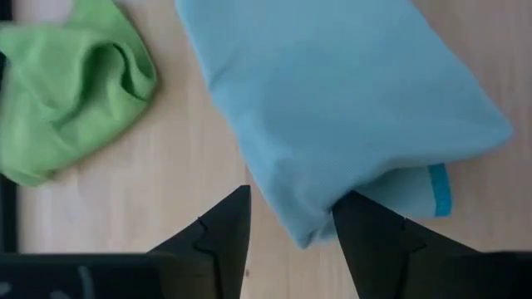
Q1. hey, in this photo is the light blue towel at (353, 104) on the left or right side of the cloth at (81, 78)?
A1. Right.

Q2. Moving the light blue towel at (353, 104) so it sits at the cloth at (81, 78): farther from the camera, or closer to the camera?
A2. Farther.

